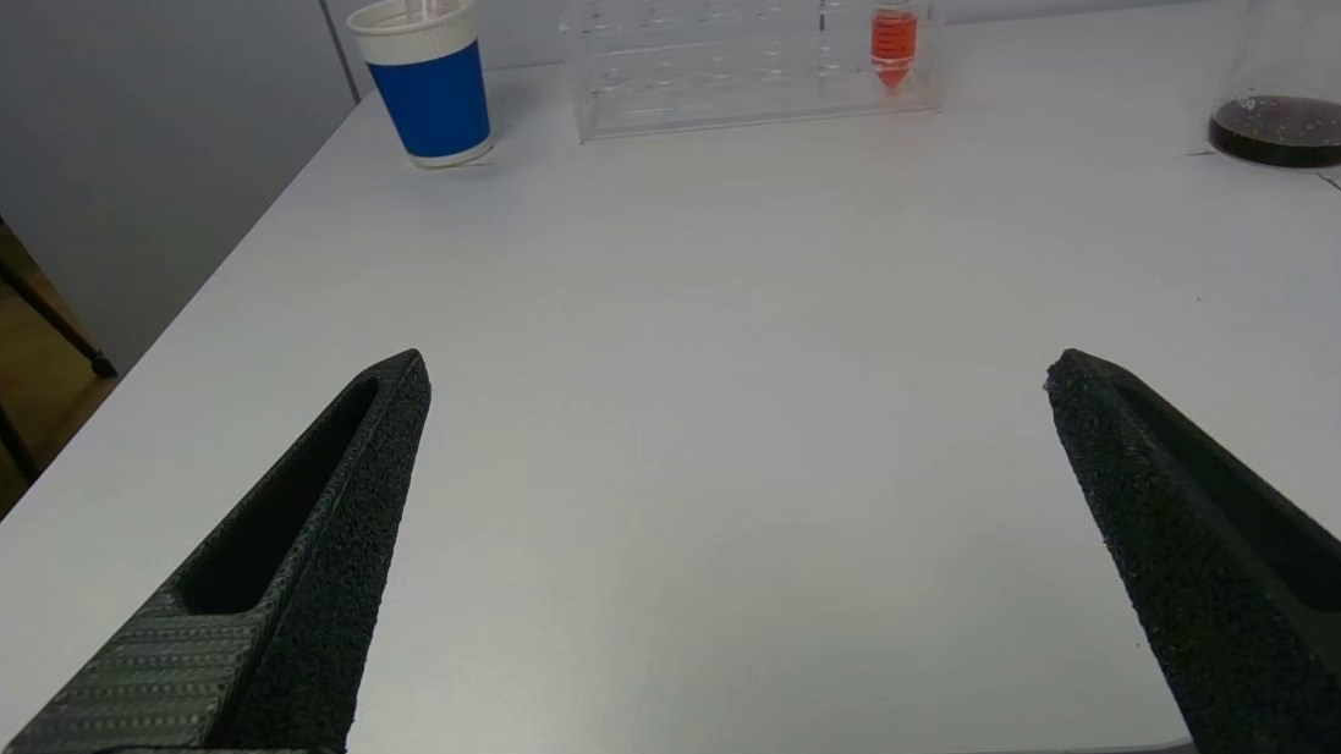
Q1. Tell me if the blue paper cup would slide into a 48 millimetres opening without touching the sides. (yes/no)
A1. no

